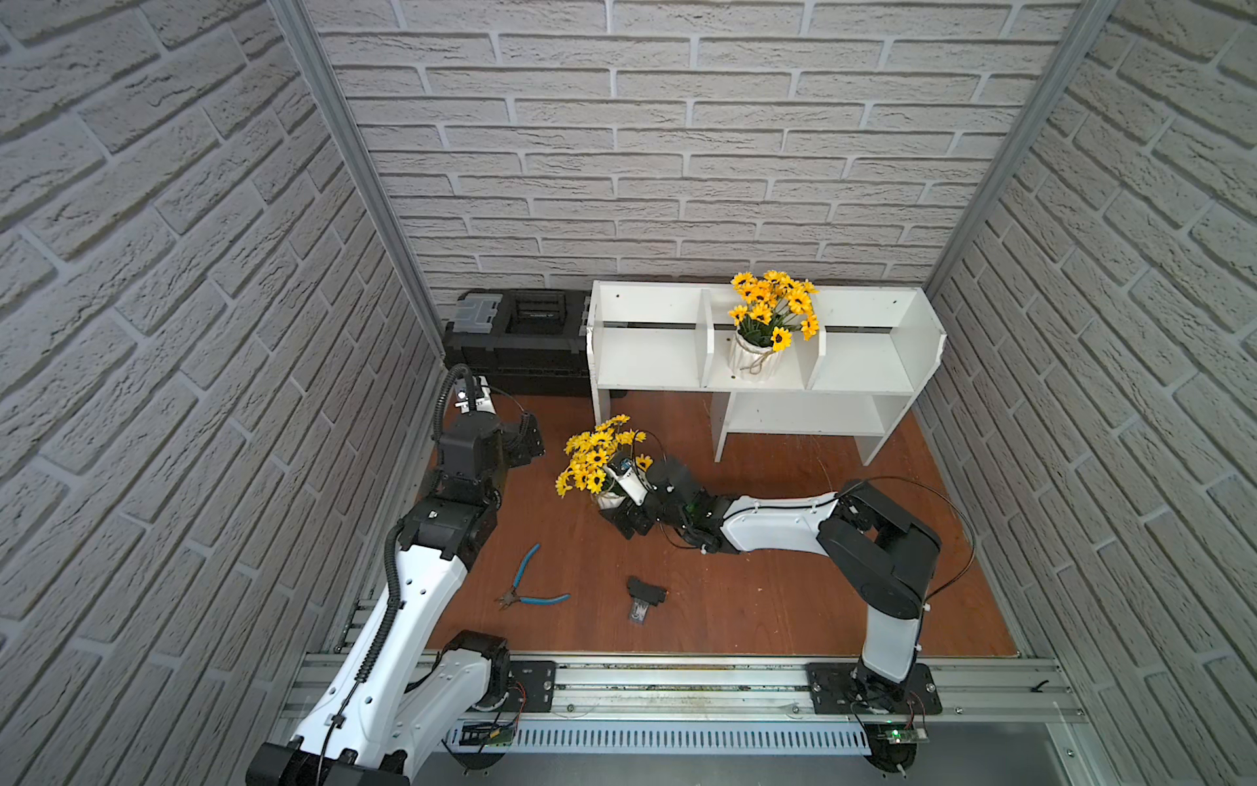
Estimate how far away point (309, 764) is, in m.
0.422
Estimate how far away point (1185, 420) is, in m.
0.591
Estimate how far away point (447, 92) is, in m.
0.811
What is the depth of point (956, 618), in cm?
83.6
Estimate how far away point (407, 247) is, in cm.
103.1
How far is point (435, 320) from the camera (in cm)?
117.8
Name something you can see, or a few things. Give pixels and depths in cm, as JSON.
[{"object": "small black gadget", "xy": [643, 597], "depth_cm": 83.5}, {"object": "white ventilation grille", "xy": [672, 738], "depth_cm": 72.0}, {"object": "aluminium base rail", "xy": [641, 689], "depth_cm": 76.8}, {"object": "white wooden shelf unit", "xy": [871, 348], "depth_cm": 90.2}, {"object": "blue handled pliers", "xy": [512, 598], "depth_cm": 84.0}, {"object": "black plastic toolbox", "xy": [509, 342], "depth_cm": 101.6}]
